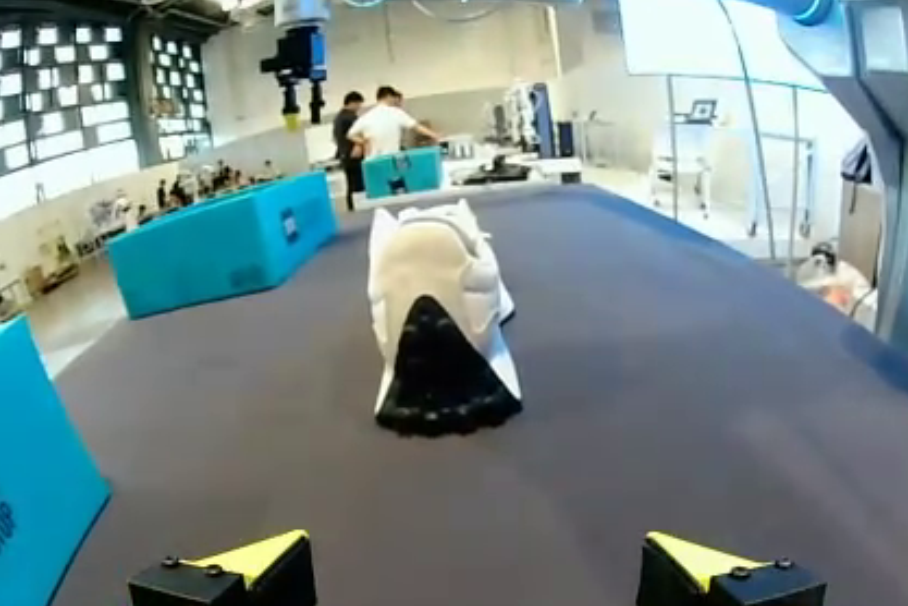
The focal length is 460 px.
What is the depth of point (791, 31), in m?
0.486
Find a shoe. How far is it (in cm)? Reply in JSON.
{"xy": [436, 291], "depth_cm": 24.8}
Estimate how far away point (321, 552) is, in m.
0.200
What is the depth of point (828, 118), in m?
2.279
